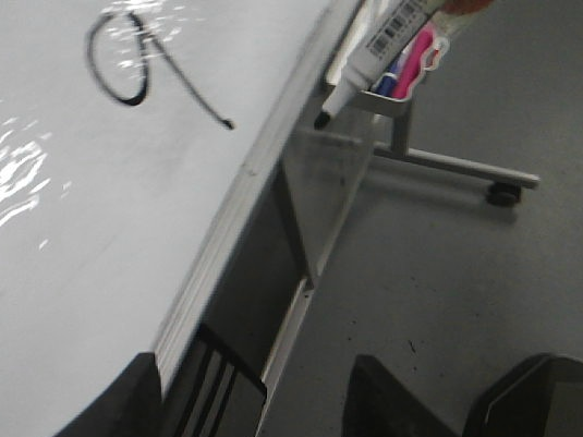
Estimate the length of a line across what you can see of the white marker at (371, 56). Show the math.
Physical size ≈ 1.4 cm
Edge pixels: (358, 45), (385, 68)
Size in pixels = √((385 - 358)² + (68 - 45)²) = 35 px
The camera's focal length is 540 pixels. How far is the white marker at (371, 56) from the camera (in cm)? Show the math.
Distance from the camera = focal length × physical size / size in pixels = 540 × 1.4 / 35 = 21.6 cm
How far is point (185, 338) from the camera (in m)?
0.295
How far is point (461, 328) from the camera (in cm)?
108.1
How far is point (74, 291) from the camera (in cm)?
26.6
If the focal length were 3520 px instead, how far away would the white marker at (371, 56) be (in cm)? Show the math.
Distance from the camera = focal length × physical size / size in pixels = 3520 × 1.4 / 35 = 140.8 cm
